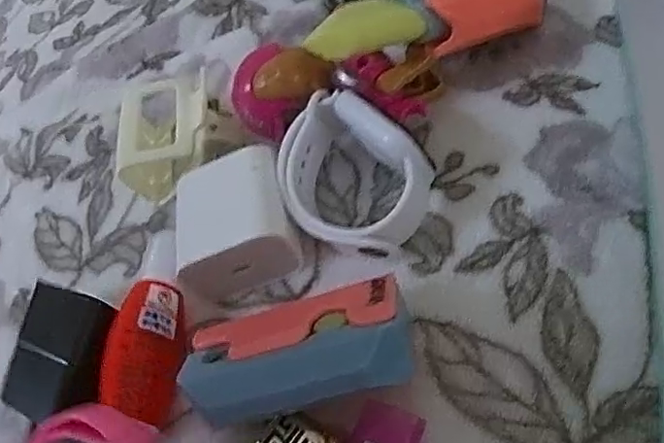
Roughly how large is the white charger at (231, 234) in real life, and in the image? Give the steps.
Actual span ≈ 5.0 cm
Edges: (212, 161), (248, 295)
Span in pixels = √((248 − 212)² + (295 − 161)²) = 139 px
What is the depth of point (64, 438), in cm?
16.5
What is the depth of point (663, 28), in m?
0.213
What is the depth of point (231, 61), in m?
0.264
